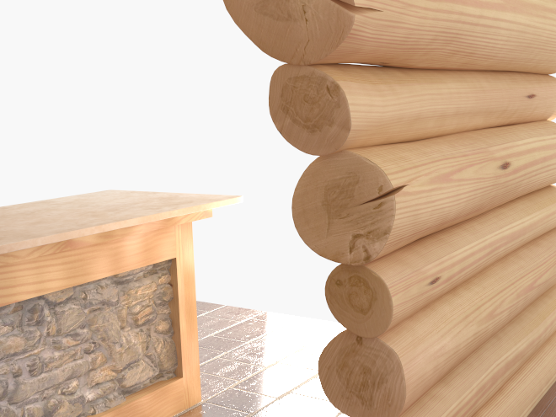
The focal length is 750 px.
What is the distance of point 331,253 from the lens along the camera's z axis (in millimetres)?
3008

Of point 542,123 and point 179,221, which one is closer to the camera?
point 179,221

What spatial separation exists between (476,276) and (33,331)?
2.29 meters

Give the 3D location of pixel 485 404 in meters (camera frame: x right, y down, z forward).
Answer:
(1.12, 1.06, 4.07)

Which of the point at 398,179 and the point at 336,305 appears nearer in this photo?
the point at 398,179

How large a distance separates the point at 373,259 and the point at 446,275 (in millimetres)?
627

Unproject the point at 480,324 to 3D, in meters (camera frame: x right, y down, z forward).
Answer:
(0.99, 0.57, 3.69)

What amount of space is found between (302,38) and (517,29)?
5.73ft

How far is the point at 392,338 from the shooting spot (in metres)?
3.08

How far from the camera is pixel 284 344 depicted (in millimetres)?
5686

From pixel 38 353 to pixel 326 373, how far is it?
1464 mm

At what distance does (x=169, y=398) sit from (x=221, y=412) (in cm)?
32

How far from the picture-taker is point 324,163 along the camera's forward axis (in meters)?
2.96

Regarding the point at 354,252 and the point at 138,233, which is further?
the point at 138,233

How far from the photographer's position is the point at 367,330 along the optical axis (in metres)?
3.00

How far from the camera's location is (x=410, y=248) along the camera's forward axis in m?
3.29

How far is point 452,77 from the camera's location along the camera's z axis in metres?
3.71

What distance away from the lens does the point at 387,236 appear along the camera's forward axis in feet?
9.35

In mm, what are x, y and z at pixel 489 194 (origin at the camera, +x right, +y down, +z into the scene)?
(1048, -70, 3756)

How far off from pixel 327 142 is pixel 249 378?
2.59 meters

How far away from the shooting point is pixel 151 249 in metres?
4.20

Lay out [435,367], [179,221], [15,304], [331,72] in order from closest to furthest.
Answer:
[331,72] → [435,367] → [15,304] → [179,221]

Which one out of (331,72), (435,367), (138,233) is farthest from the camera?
(138,233)
